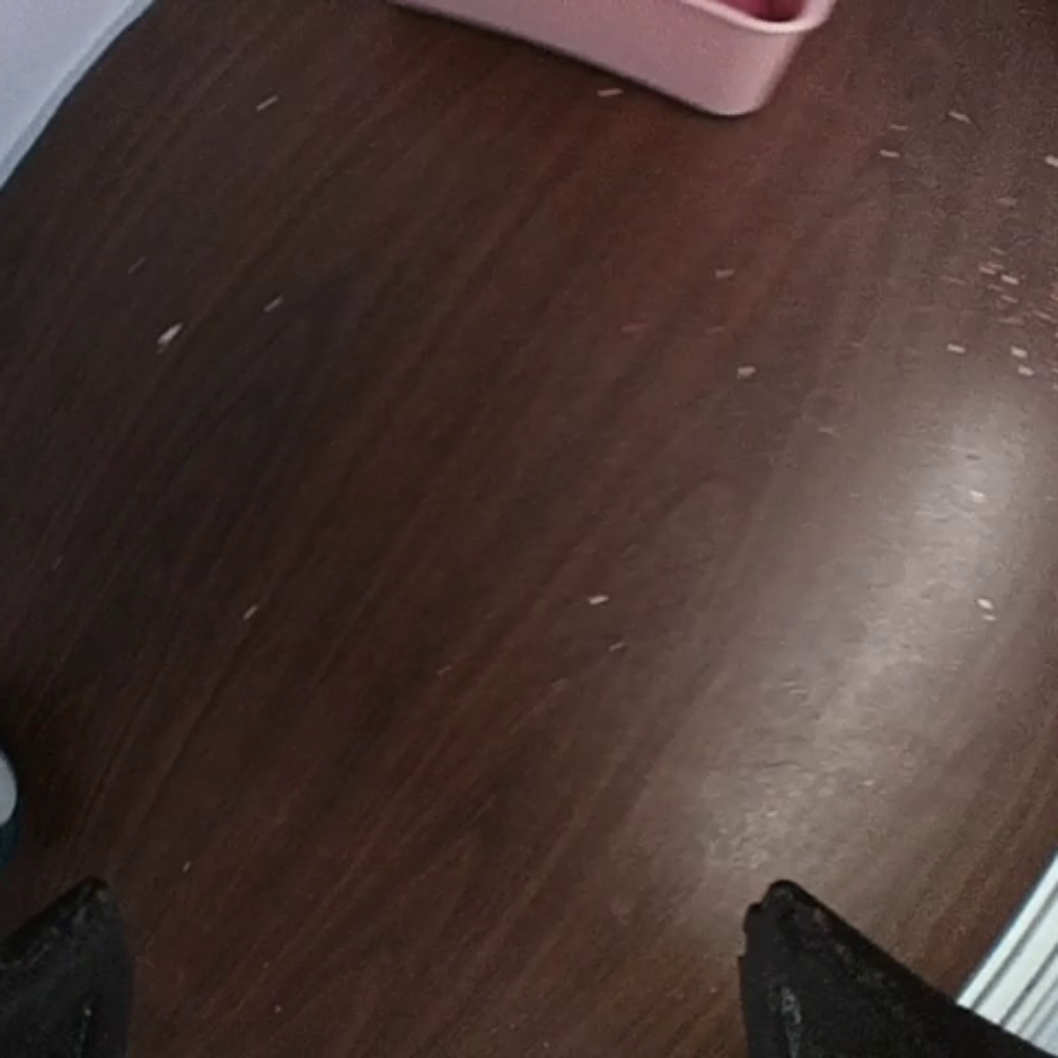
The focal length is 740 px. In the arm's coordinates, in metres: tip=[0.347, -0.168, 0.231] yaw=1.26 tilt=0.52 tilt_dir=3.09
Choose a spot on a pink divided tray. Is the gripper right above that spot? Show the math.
Pink divided tray: at (710, 54)
Spot straight below the gripper: (511, 717)
Gap right in the image ≈ 0.098 m
Gap up in the image ≈ 0.285 m
Image right, in the arm's axes = (cos(yaw), sin(yaw)) = (cos(1.26), sin(1.26)) = (0.306, 0.952)
Image up, in the arm's axes = (-sin(yaw), cos(yaw)) = (-0.952, 0.306)
Move = gap right · image right + gap up · image up = 0.098 · (0.306, 0.952) + 0.285 · (-0.952, 0.306) = (-0.241, 0.181) m
Goal = tip + move = (0.347, -0.168) + (-0.241, 0.181) = (0.106, 0.013) m
Distance to move = √((-0.241)² + 0.181²) = 0.301 m
Lined up (within 0.02 m)? 0.301 ≥ 0.02, so no
